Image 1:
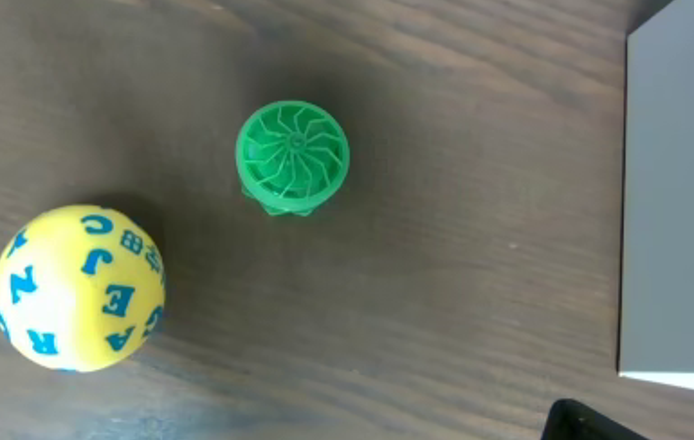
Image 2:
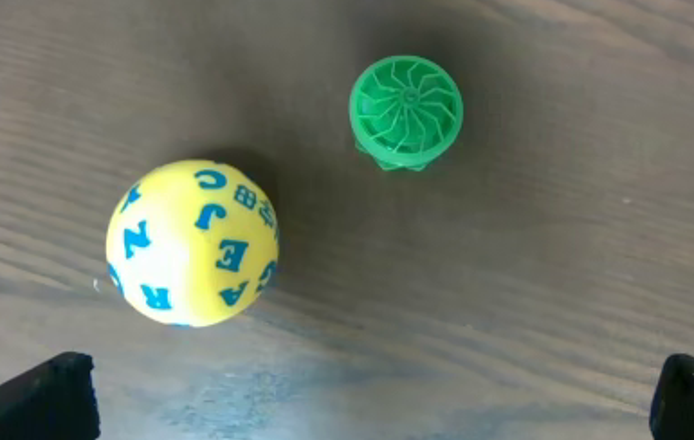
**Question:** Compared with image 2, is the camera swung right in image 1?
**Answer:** yes

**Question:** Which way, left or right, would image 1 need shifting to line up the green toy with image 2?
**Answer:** right

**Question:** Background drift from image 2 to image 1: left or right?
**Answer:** left

